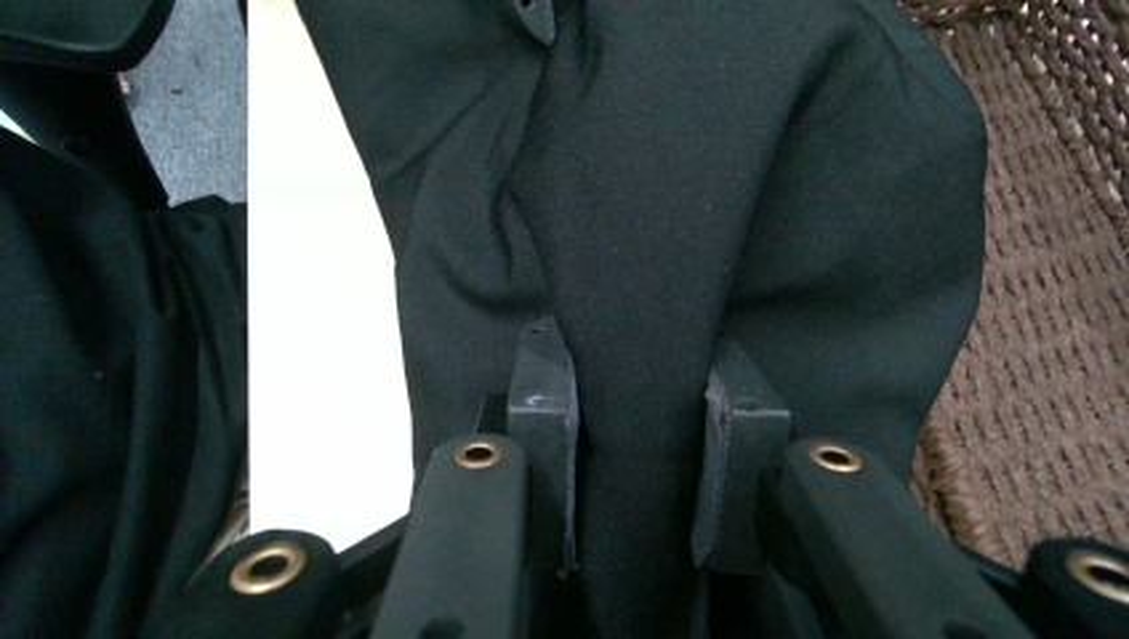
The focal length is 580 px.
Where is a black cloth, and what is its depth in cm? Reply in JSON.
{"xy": [680, 179], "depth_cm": 8.0}
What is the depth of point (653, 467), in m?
0.079
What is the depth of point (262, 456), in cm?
26.7
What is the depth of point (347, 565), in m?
0.061
